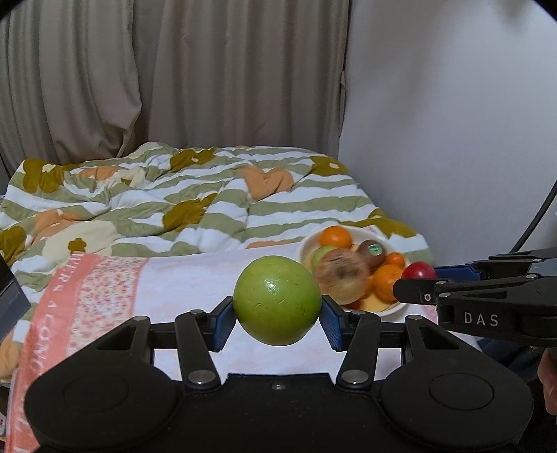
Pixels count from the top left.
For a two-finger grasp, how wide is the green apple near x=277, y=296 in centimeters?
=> 4.7 cm.
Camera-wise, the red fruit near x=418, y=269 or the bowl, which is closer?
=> The red fruit.
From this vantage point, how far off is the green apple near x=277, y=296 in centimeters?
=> 12.5 cm.
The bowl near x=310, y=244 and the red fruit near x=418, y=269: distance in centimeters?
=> 27.0 cm.
